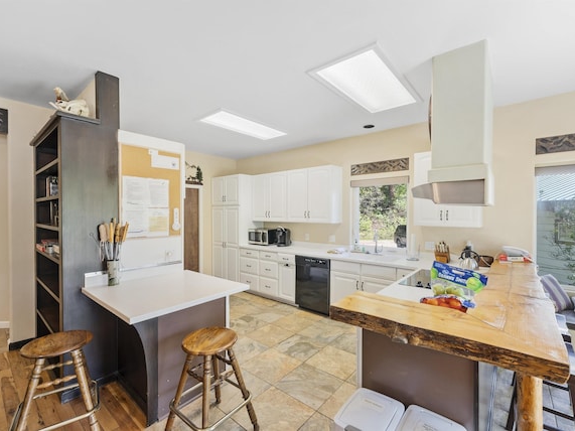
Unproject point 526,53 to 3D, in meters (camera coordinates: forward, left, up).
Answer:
(2.02, -1.81, 1.23)

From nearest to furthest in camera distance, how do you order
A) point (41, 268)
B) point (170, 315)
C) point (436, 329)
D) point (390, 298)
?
point (436, 329) → point (390, 298) → point (170, 315) → point (41, 268)

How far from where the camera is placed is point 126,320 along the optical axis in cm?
156

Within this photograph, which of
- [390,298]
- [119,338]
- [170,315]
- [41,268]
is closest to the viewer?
[390,298]

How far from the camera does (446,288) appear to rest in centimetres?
162

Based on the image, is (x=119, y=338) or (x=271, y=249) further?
(x=271, y=249)

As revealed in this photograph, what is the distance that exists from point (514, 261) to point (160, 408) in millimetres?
3395

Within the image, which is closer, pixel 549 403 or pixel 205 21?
pixel 205 21

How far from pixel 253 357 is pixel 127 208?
191 cm

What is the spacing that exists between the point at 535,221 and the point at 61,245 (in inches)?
178

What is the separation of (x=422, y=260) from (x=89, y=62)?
4067 mm

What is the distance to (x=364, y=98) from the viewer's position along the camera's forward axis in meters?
2.84

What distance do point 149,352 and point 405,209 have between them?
3.46 metres

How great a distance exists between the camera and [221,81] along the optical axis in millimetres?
2444

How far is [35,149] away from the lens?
2755 millimetres

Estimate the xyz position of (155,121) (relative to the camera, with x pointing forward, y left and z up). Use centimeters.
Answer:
(349, 174, 124)

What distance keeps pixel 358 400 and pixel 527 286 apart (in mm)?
1481

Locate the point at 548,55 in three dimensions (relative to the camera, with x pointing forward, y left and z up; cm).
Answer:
(205, -202, 124)

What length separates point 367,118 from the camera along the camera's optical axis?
11.0ft

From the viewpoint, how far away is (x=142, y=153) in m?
2.47

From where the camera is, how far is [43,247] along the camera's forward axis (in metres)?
2.55

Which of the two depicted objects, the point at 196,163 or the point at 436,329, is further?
the point at 196,163

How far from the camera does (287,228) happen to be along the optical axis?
506 cm
